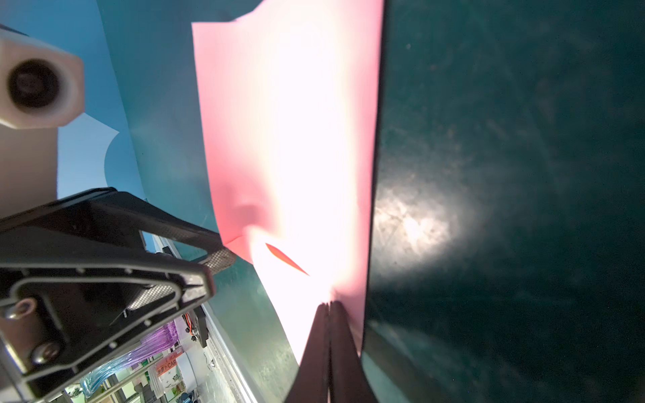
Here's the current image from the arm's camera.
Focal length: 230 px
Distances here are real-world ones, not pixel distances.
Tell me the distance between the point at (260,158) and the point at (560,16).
9.8 cm.

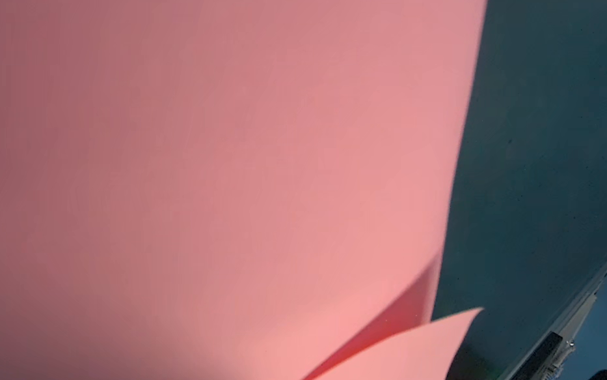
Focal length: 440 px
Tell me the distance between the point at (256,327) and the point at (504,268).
15.4 cm.

